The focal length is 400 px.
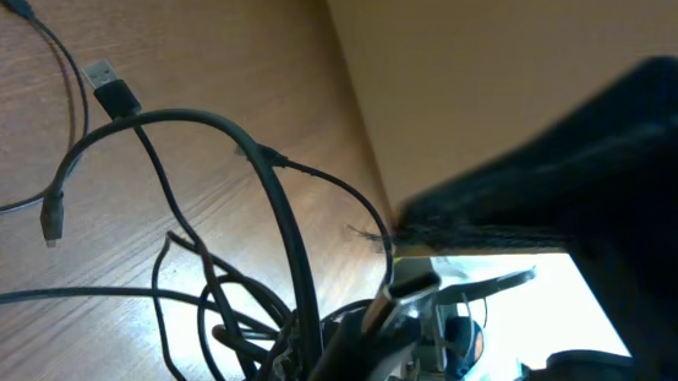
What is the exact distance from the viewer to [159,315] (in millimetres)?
382

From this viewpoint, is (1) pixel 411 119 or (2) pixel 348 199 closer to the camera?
(2) pixel 348 199

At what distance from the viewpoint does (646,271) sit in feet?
0.39

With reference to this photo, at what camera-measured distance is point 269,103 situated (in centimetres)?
60.4

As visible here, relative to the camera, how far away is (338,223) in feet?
2.44

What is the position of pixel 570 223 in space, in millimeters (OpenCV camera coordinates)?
(69, 10, 121)

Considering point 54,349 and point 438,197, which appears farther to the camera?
point 54,349

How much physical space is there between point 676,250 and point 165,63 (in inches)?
18.10

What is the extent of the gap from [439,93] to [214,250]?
597 millimetres

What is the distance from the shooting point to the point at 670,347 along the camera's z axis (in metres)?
0.12

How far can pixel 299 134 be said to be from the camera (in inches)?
26.29

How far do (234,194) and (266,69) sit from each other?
0.22m

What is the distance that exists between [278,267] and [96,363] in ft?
0.89

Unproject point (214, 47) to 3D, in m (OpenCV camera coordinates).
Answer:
(-0.162, -0.185, 0.512)

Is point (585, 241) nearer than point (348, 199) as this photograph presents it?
Yes

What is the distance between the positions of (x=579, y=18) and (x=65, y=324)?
85.7cm

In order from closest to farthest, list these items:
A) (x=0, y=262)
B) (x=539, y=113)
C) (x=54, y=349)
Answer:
(x=0, y=262) < (x=54, y=349) < (x=539, y=113)

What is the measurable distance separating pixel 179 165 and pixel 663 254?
417 mm

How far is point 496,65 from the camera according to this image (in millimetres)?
789

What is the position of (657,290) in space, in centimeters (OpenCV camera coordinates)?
(9.3, 2.9, 11.8)

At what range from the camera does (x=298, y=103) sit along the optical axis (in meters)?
0.68

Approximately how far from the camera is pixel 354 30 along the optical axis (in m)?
0.86

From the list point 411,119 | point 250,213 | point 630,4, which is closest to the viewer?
point 250,213
